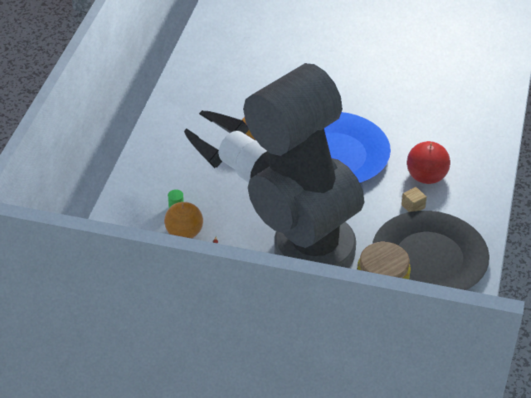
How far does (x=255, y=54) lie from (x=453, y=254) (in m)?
0.67

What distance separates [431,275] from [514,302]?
0.67 meters

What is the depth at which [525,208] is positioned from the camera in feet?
10.64

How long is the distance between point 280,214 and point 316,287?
54.4cm

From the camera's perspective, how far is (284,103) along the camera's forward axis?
72.32 inches

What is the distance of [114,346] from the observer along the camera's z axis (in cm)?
159.4

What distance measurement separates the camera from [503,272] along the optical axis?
3.07 meters

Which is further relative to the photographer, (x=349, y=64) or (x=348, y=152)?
(x=349, y=64)

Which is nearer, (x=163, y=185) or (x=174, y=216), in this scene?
(x=174, y=216)

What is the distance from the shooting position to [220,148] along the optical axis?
6.797ft

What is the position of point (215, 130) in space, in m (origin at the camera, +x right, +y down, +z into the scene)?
(-0.098, -0.134, 2.303)

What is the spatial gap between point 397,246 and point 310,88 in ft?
0.97

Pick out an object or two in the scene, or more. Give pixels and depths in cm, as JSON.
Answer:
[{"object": "cube", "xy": [413, 200], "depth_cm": 212.2}]

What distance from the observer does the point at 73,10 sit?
3896 millimetres

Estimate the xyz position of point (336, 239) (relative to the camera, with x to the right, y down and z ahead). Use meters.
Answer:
(0.121, 0.069, 2.018)

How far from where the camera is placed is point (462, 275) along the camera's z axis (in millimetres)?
2023

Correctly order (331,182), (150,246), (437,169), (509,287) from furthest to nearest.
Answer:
(509,287)
(437,169)
(331,182)
(150,246)

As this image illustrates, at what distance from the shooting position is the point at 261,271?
1412 millimetres
